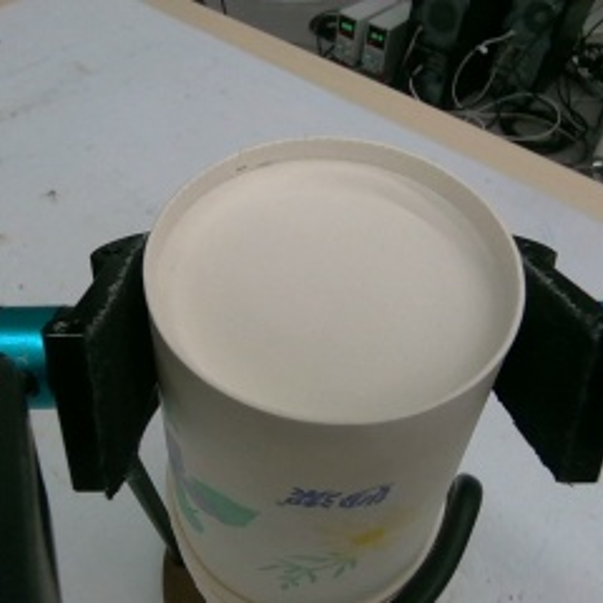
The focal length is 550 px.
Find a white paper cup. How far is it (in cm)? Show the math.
Location: (335, 295)
Endpoints: (159, 370), (496, 370)
Size in the image = 496 − 159 = 337 px
Actual size ≈ 4.8 cm
Distance = focal length × actual size / size in the image = 550 × 4.8 / 337 = 7.8 cm
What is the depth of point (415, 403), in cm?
7.4
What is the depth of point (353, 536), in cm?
8.7
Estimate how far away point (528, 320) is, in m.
0.09
